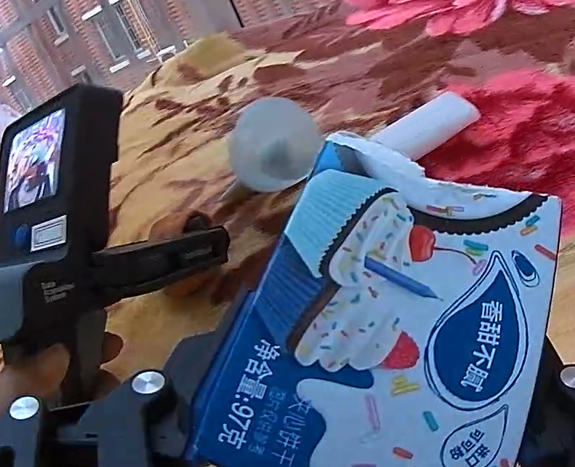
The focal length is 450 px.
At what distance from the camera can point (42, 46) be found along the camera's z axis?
0.797 metres

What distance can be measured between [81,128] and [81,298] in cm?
7.1

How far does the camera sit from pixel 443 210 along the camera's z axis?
87 millimetres

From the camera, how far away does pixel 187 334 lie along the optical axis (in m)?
0.270

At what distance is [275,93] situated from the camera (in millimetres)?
445

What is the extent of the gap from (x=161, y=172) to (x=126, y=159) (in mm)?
88

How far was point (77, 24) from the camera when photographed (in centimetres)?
75.3

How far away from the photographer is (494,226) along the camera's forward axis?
8.3 cm

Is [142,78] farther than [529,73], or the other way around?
[142,78]

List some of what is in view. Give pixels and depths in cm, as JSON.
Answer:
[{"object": "torn-open blue-and-white biscuit box", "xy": [397, 350], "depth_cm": 7.8}]

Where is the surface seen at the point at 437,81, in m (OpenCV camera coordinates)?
(0.123, -0.125, 0.340)

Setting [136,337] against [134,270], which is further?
[136,337]

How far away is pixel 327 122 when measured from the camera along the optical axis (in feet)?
1.196

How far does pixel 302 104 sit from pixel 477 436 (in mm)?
377

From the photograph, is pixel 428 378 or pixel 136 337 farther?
pixel 136 337

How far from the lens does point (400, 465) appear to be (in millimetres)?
69

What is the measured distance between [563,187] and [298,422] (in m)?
0.218

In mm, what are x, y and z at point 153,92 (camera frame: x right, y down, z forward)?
(-199, -195, 601)
